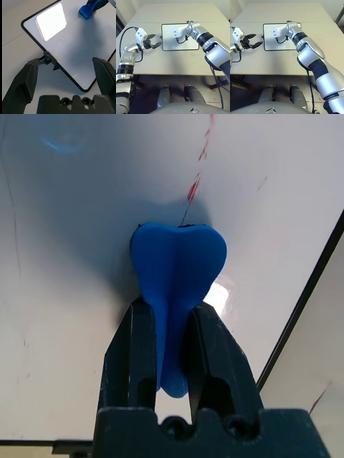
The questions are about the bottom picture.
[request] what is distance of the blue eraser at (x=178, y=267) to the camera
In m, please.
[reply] 0.104 m
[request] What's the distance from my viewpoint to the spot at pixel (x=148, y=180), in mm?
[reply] 104 mm
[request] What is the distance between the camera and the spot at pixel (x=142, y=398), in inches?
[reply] 3.0 in
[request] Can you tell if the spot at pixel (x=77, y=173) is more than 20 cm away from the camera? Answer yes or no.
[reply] no
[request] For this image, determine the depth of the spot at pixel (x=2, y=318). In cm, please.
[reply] 11.4 cm
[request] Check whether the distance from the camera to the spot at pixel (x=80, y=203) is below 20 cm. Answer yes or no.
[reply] yes
